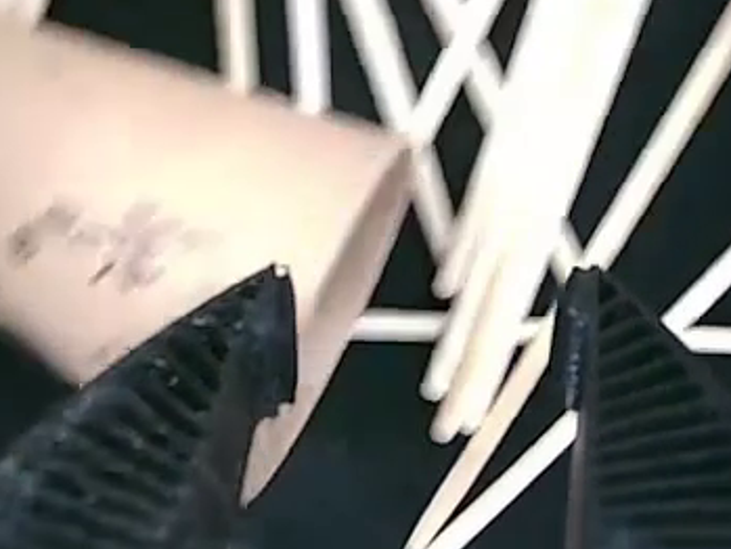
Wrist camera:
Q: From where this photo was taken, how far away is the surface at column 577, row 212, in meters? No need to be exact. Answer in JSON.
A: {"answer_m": 0.22}
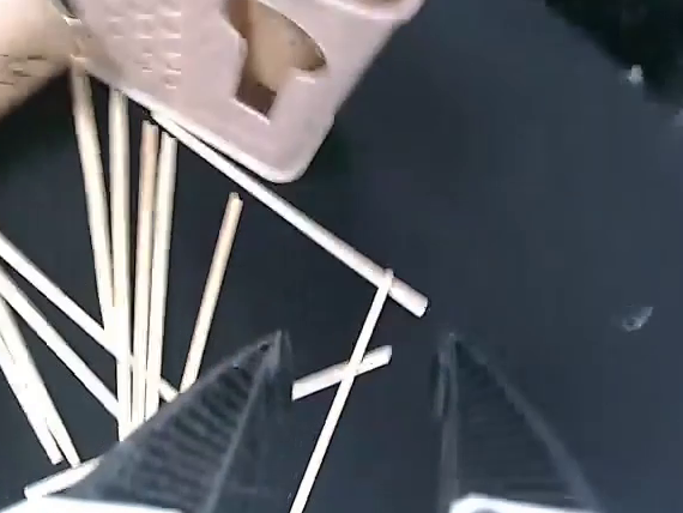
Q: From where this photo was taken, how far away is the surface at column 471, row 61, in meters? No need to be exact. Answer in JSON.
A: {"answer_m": 0.37}
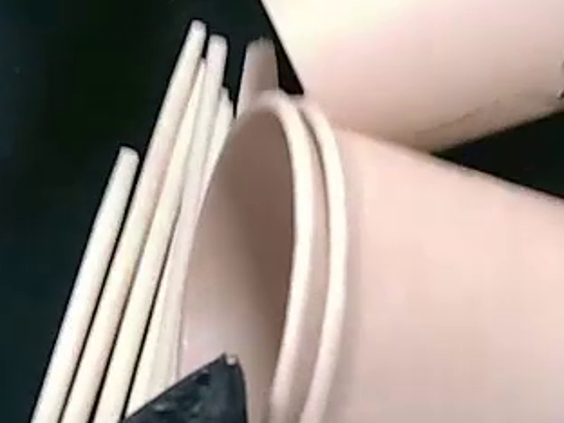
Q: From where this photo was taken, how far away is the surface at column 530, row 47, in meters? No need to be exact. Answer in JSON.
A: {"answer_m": 0.16}
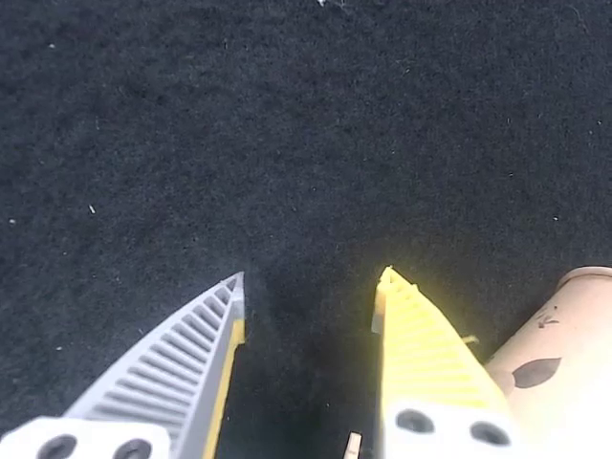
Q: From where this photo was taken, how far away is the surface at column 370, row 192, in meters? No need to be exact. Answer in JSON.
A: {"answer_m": 0.16}
